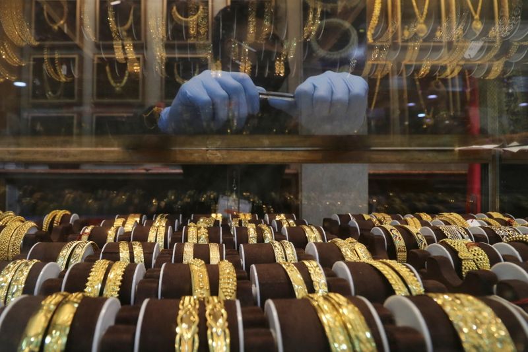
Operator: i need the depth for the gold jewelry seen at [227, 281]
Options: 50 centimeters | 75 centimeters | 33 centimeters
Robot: 50 centimeters
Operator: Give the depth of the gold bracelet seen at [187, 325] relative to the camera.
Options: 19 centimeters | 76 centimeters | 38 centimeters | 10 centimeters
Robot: 38 centimeters
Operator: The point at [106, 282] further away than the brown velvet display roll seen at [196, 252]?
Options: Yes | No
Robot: No
